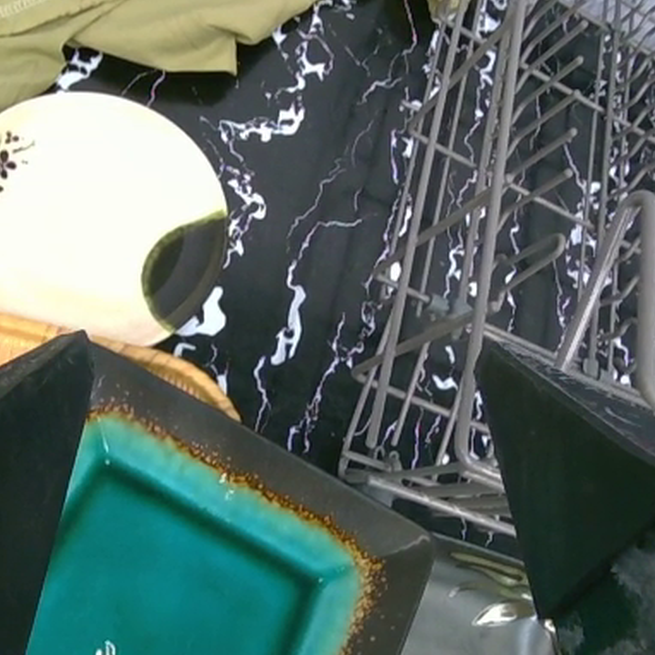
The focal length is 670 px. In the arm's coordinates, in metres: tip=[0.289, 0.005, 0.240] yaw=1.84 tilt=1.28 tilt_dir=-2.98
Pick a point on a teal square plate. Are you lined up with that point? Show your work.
Teal square plate: pixel (210, 552)
Spot straight below the gripper: (149, 454)
Gap right in the picture ~ 0.032 m
Gap up in the picture ~ -0.044 m
Picture right, in the arm's axes = (cos(yaw), sin(yaw)) = (cos(1.84), sin(1.84)) = (-0.266, 0.964)
Picture up, in the arm's axes = (-sin(yaw), cos(yaw)) = (-0.964, -0.266)
Move = gap right * picture right + gap up * picture up = 0.032 * (-0.266, 0.964) + (-0.044) * (-0.964, -0.266) = (0.034, 0.043) m
New position = tip + move = (0.289, 0.005) + (0.034, 0.043) = (0.323, 0.048) m
Length of the move = sqrt(0.034**2 + 0.043**2) = 0.055 m
Lined up (within 0.02 m)? 0.055 >= 0.02, so no
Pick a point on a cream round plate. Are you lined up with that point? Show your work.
Cream round plate: pixel (83, 216)
Spot straight below the gripper: (149, 454)
Gap right in the picture ~ -0.046 m
Gap up in the picture ~ 0.130 m
Picture right, in the arm's axes = (cos(yaw), sin(yaw)) = (cos(1.84), sin(1.84)) = (-0.266, 0.964)
Picture up, in the arm's axes = (-sin(yaw), cos(yaw)) = (-0.964, -0.266)
Move = gap right * picture right + gap up * picture up = -0.046 * (-0.266, 0.964) + 0.130 * (-0.964, -0.266) = (-0.113, -0.079) m
New position = tip + move = (0.289, 0.005) + (-0.113, -0.079) = (0.176, -0.074) m
Length of the move = sqrt((-0.113)**2 + (-0.079)**2) = 0.138 m
Lined up (within 0.02 m)? 0.138 >= 0.02, so no
